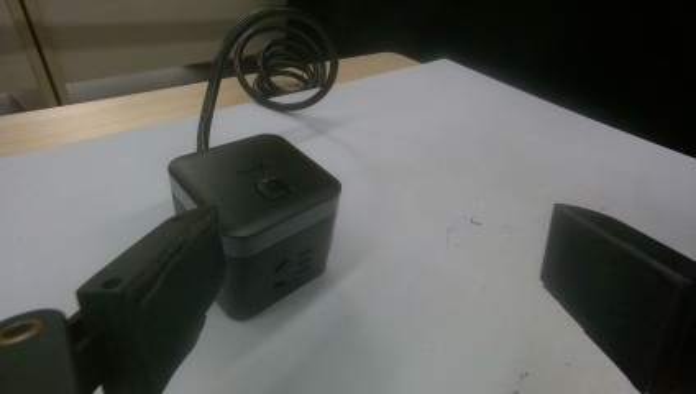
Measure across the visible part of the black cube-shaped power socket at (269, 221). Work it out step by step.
Actual size ≈ 7.7 cm
Endpoints: (233, 143), (299, 286)
Size in pixels = √((299 - 233)² + (286 - 143)²) = 157 px
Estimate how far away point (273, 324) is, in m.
0.167
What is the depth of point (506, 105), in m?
0.444
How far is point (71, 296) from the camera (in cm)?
16.0
